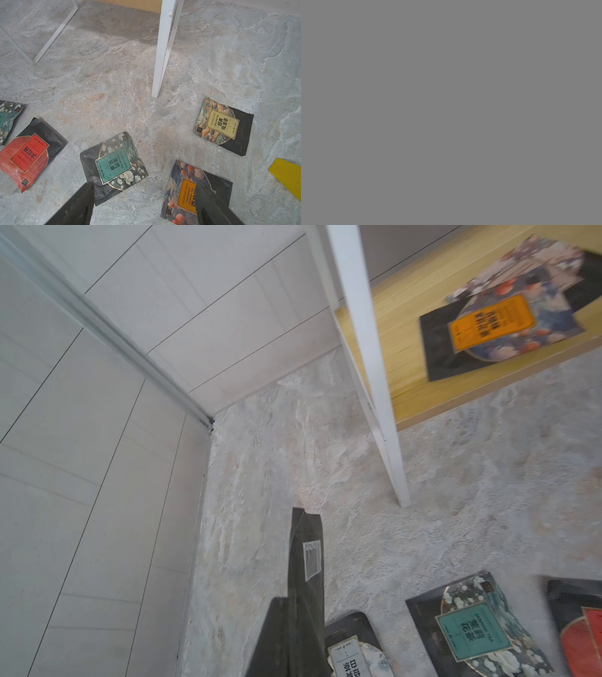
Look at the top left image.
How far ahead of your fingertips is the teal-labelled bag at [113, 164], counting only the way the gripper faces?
About 3.9 inches
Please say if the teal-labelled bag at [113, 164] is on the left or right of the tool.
Left
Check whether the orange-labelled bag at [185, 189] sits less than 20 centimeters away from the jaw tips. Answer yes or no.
Yes
